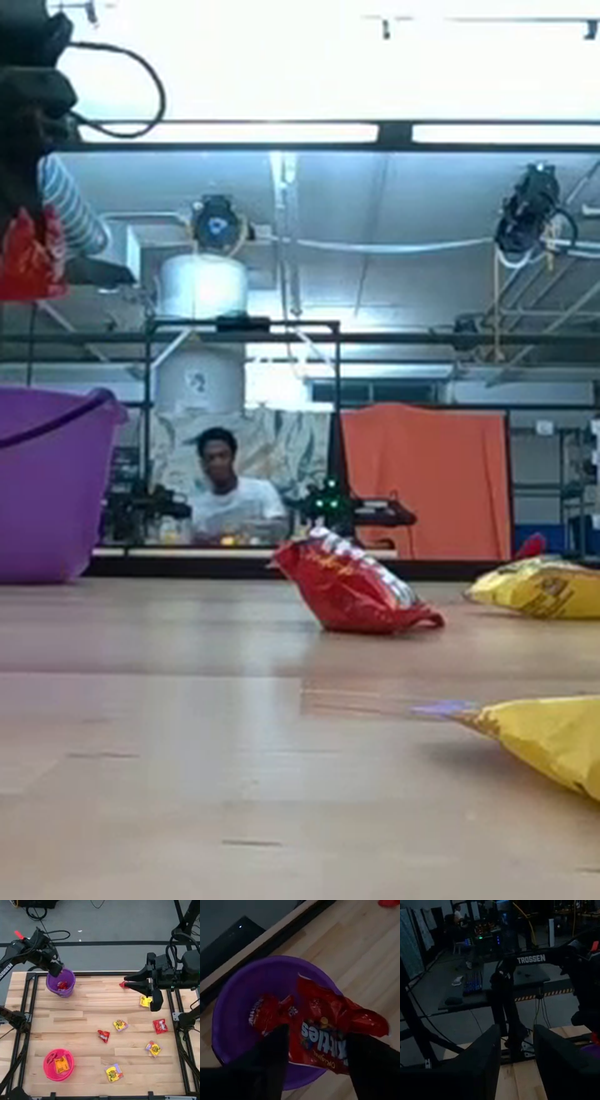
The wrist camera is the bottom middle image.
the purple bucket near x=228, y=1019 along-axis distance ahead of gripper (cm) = 11.5
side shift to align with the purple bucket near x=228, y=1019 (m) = left: 0.105
